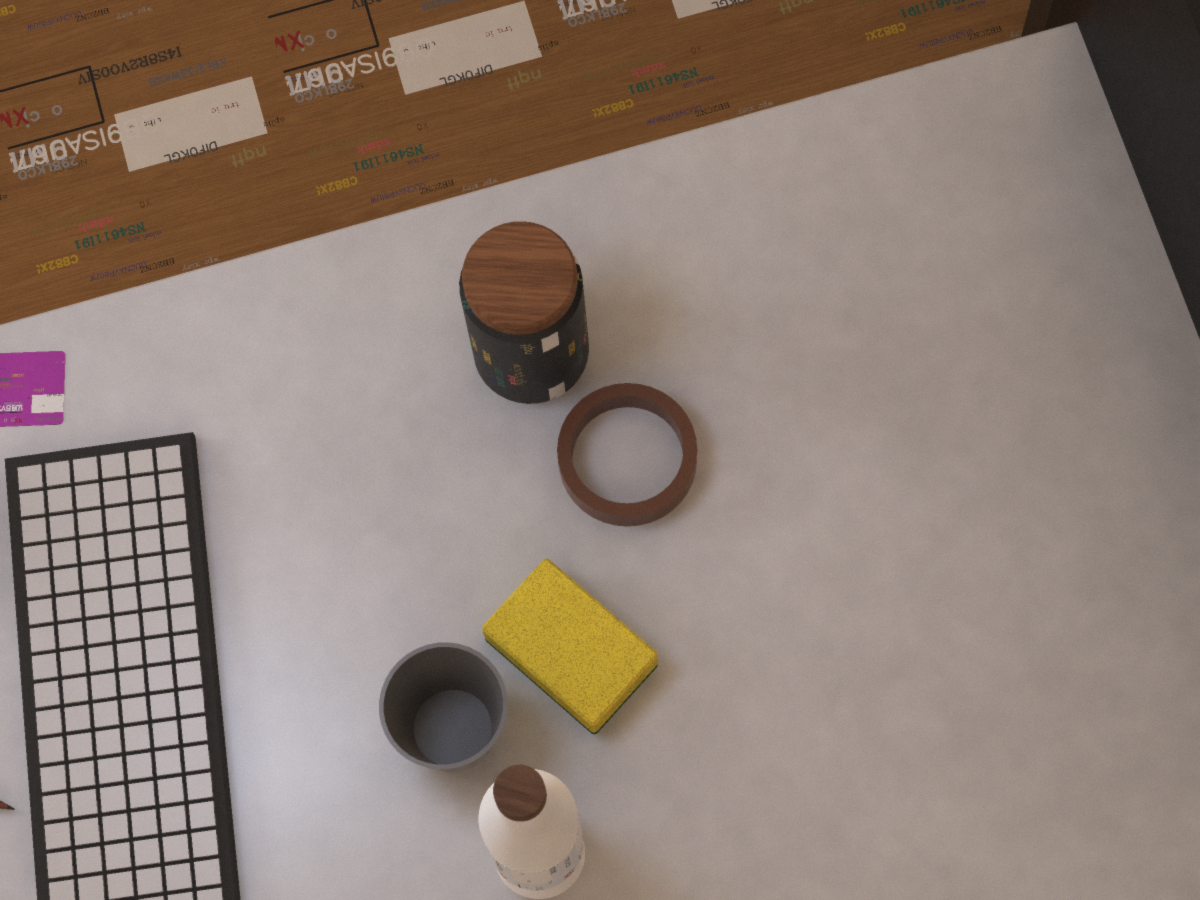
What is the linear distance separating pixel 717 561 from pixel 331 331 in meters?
0.315

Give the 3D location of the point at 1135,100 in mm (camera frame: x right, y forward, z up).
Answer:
(367, 1801, 240)

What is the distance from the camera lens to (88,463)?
1790mm

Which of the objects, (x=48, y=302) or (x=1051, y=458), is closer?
(x=1051, y=458)

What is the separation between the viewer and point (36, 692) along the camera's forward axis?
68.62 inches

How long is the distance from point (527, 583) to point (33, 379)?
382 millimetres

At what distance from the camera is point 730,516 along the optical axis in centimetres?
178.4

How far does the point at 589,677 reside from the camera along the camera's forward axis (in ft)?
5.642

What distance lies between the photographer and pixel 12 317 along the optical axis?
282.3cm

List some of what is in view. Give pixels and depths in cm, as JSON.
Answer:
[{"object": "bottle", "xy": [532, 832], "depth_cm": 154.5}, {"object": "sponge", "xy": [570, 646], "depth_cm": 172.6}]

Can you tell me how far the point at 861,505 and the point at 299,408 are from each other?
392 mm

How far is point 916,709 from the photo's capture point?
1.740m

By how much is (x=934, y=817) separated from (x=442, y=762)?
325 mm

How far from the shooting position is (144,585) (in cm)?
176.3

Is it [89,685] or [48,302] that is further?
[48,302]

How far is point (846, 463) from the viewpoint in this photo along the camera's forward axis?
1793 millimetres

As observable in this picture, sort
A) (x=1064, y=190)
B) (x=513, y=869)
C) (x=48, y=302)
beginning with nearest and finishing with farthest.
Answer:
(x=513, y=869) → (x=1064, y=190) → (x=48, y=302)

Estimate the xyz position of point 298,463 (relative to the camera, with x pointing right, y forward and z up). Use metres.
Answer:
(-0.207, 1.804, -0.009)
